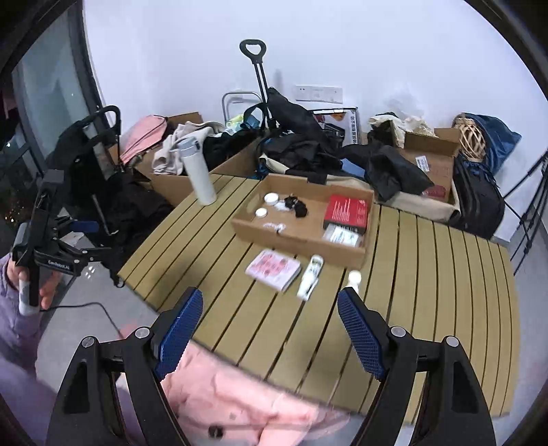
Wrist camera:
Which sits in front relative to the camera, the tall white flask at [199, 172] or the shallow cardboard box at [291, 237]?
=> the shallow cardboard box
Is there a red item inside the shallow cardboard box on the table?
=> Yes, there is.
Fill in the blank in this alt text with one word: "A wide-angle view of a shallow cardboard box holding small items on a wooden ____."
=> Table
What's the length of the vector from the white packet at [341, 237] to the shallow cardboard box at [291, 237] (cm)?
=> 11.0cm
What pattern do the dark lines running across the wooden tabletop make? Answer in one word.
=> Stripes
